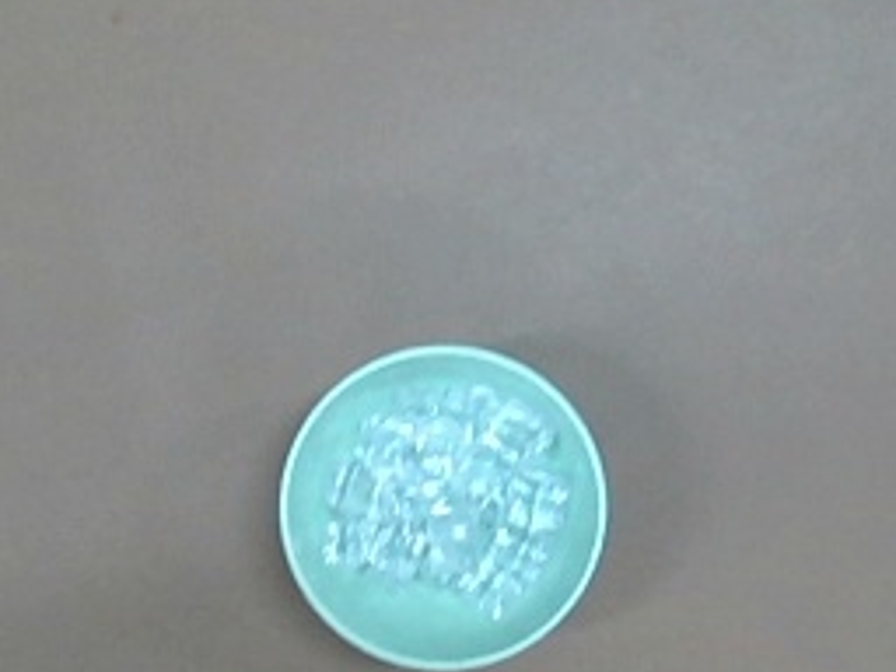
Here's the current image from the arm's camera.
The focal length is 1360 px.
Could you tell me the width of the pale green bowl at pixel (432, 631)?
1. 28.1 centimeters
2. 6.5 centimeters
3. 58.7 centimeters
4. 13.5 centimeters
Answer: 4. 13.5 centimeters
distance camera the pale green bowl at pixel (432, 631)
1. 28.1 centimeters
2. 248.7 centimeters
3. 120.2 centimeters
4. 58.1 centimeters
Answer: 4. 58.1 centimeters
